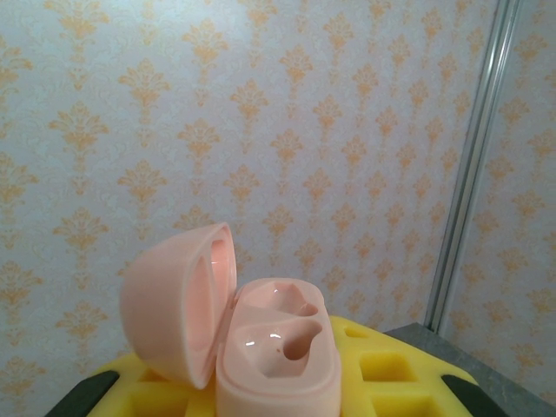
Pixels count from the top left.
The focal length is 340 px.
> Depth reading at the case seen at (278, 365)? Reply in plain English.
Looks like 6.3 cm.
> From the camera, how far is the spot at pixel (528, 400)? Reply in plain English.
That's 62.4 cm.
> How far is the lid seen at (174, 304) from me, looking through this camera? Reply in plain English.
Looks like 5.3 cm.
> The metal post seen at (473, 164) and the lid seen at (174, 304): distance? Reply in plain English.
Roughly 85.7 cm.
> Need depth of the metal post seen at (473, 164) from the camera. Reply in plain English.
Approximately 76.3 cm.
